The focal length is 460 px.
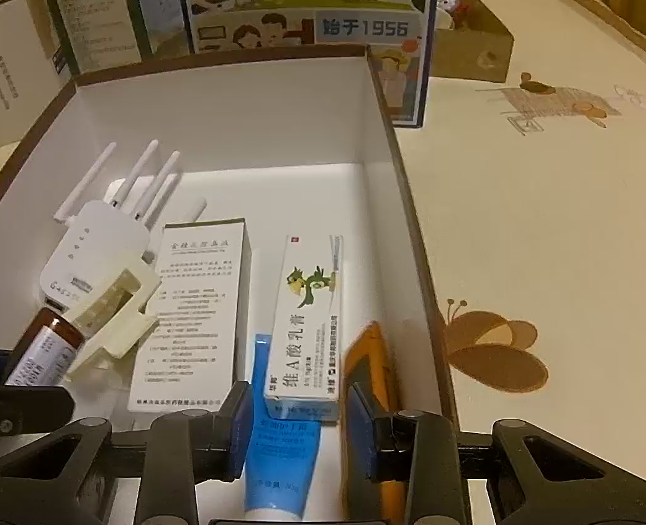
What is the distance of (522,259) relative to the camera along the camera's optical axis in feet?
1.122

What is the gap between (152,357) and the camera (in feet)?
0.804

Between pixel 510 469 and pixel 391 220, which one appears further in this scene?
pixel 391 220

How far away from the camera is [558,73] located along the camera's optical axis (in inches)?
22.04

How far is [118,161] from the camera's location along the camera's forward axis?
0.391 m

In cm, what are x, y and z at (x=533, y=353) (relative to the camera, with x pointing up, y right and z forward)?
(-6.0, 14.3, 28.7)

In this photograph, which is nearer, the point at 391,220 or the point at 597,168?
the point at 391,220

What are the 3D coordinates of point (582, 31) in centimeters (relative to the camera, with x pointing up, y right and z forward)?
(43.1, 48.5, 68.8)

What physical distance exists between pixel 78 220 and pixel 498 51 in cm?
49.3

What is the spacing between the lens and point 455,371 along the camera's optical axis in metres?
0.281

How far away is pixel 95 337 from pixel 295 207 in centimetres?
19.3

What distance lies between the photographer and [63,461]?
0.073 m

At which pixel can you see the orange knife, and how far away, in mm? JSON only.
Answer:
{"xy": [373, 356], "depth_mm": 260}

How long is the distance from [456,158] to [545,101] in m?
0.195

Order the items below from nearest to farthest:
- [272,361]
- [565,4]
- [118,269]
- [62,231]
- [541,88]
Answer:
[272,361] → [118,269] → [62,231] → [541,88] → [565,4]

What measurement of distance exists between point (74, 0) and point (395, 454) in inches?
21.01

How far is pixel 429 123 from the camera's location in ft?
1.514

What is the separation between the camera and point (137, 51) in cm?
44.9
